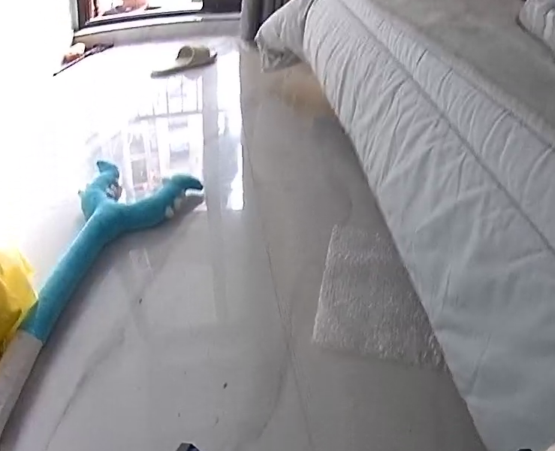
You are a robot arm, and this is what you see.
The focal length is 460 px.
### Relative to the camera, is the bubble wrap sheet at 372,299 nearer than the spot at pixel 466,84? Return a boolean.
False

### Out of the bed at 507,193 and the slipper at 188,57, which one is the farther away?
The slipper.

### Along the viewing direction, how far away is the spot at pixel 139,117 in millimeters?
About 1245 mm.

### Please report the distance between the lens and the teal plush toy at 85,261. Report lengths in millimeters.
About 768 mm.

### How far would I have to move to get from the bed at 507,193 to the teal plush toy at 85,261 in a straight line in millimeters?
About 673 mm.

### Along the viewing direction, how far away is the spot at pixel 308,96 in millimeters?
About 1360 mm.

